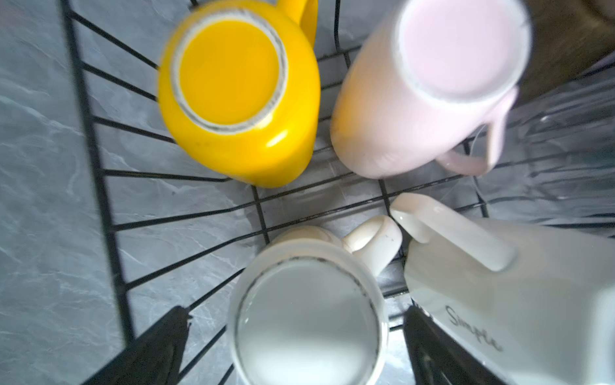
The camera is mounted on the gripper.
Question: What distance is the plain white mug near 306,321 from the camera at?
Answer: 10.2 cm or so.

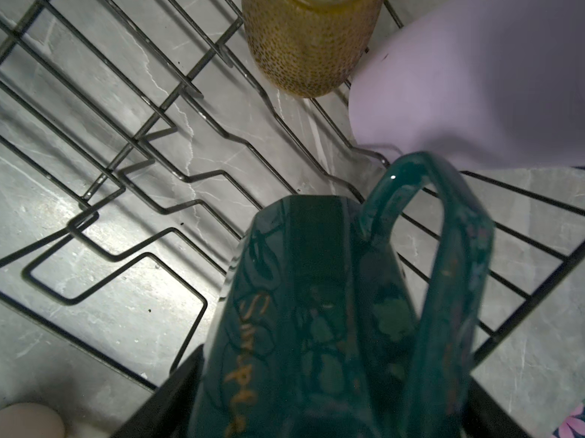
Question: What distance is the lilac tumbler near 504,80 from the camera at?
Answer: 6.8 cm or so.

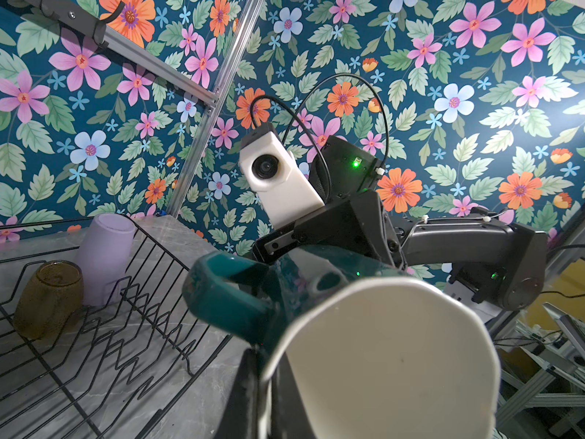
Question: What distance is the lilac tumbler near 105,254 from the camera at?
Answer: 35.6 cm or so.

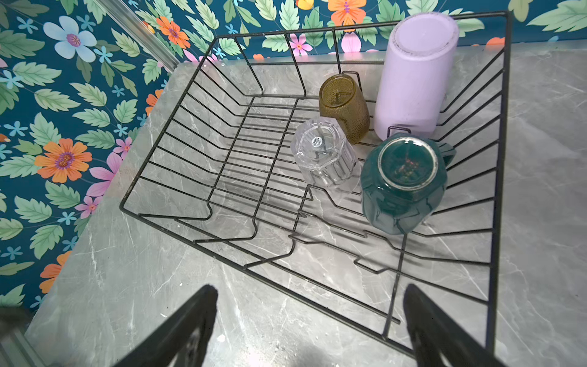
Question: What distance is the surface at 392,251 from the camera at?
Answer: 27.9 cm or so.

